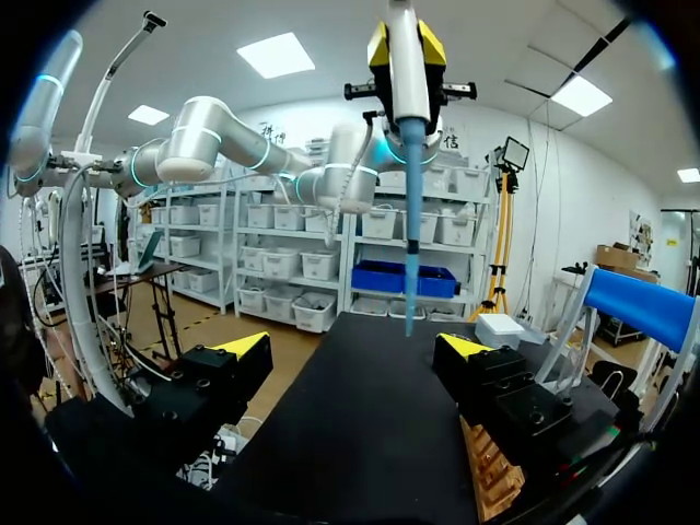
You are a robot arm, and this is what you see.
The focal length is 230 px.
| camera depth of the pipette seen at (407, 78) | 0.12 meters |
| range to the point at (205, 289) | 2.41 meters |
| the point at (308, 109) camera depth | 2.37 meters |
